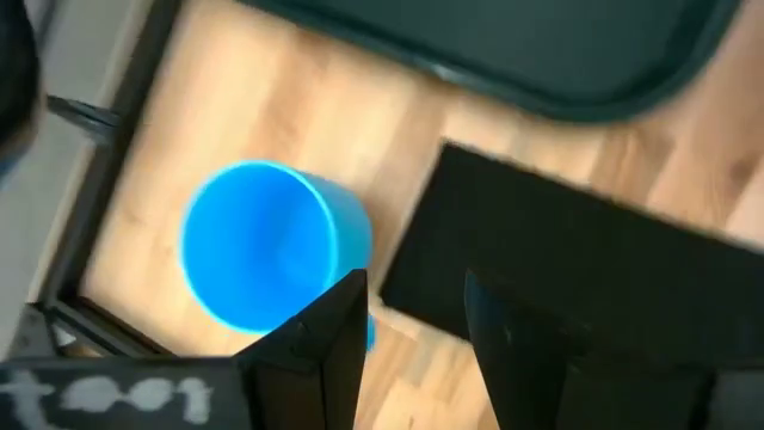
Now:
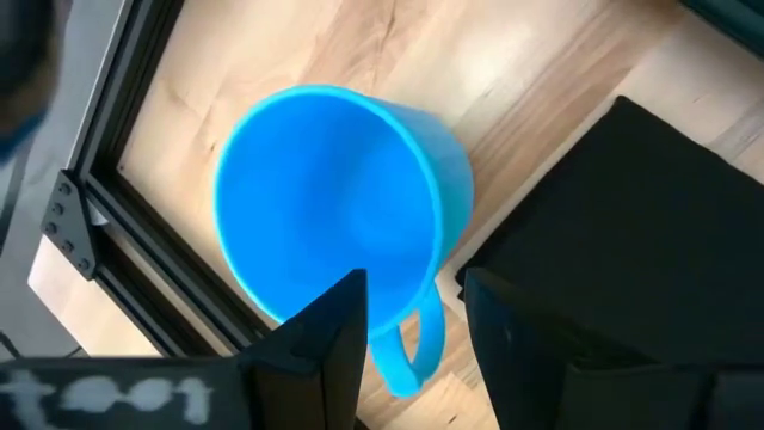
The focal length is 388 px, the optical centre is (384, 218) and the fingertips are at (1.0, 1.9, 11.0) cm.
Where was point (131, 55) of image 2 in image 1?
[88, 200]
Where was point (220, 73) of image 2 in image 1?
[169, 191]
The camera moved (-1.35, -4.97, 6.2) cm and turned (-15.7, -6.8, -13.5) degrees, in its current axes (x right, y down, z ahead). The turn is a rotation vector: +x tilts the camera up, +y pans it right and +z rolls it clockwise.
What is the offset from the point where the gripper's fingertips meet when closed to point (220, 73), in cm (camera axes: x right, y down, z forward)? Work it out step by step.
Match in image 1: (169, 191)
Lens distortion: small
Without the rotation = (169, 191) rotated by (15.7, 6.8, 13.5) degrees = (237, 38)
Disparity in y = 38 - 73 = -35 px
Pixels from centre = 38 - 218 = -180 px
Depth = (focal length · move down - pixels from centre · move ahead) / disparity = (388 · (-4.97) - (-180) · 6.2) / (-35) = (-1928.36 - (-1116)) / (-35) = -812.36 / (-35) = 23.2 cm
Right of the camera ≈ -9.9 cm
Down from the camera ≈ -8.7 cm
From the fingertips = (right, down, depth) - fingertips = (-9.9, -8.7, 23.2) - (1.0, 1.9, 11.0) = (-10.9, -10.6, 12.2) cm
Would closing now pinch that exact spot? no
